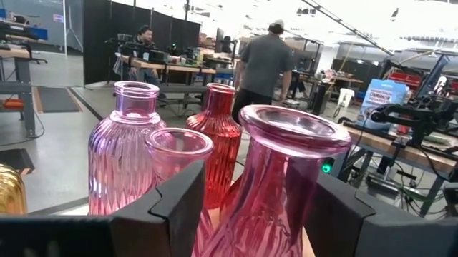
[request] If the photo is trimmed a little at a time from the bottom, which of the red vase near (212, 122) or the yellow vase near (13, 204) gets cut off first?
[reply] The yellow vase
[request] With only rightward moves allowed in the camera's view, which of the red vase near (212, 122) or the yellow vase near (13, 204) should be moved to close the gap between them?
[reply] The yellow vase
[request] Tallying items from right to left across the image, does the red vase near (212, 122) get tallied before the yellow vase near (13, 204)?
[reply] Yes
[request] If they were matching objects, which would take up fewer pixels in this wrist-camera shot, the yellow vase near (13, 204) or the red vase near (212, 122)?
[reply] The red vase
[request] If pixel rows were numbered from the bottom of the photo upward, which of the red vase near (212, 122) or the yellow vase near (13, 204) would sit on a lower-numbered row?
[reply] The yellow vase
